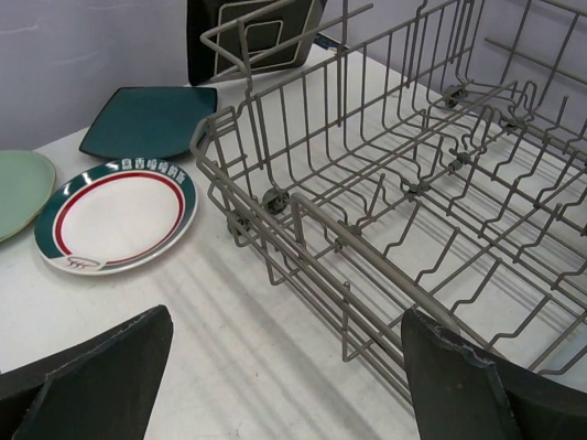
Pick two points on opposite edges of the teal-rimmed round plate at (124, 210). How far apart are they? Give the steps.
Actual span: about 19.8 cm
Edge pixels: (36, 243), (195, 190)
Span in the image = sqrt((195 - 36)^2 + (243 - 190)^2) = 168 px
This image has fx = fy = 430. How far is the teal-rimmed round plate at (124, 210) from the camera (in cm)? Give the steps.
Distance = focal length * actual span / span in the image = 430 * 19.8 / 168 = 50.7 cm
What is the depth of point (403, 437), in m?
0.376
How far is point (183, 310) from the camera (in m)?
0.467
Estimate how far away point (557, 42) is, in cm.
52.0
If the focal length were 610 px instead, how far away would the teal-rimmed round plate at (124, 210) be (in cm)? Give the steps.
Distance = focal length * actual span / span in the image = 610 * 19.8 / 168 = 71.9 cm
